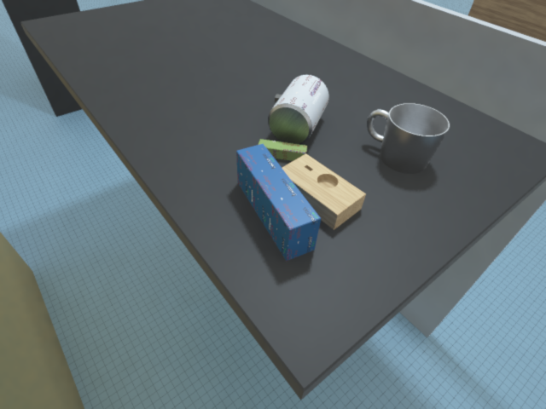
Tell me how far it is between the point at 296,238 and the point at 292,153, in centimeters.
18.6
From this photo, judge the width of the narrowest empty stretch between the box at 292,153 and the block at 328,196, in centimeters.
1.4
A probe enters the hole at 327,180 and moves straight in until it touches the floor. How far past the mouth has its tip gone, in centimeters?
1.1
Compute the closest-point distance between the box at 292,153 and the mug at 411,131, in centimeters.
10.6
